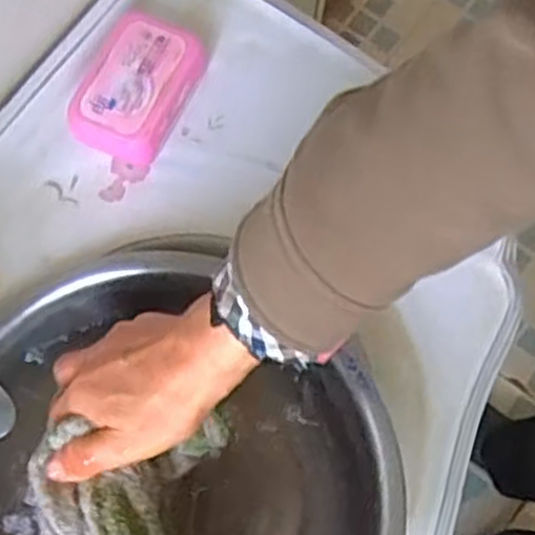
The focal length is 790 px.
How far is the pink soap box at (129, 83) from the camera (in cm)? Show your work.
Endpoints: (174, 24), (102, 153)
True span ≈ 11.5 cm
Span in pixels = √((174 - 102)² + (153 - 24)²) = 148 px
Distance = focal length · true span / span in pixels = 790 · 11.5 / 148 = 61.4 cm
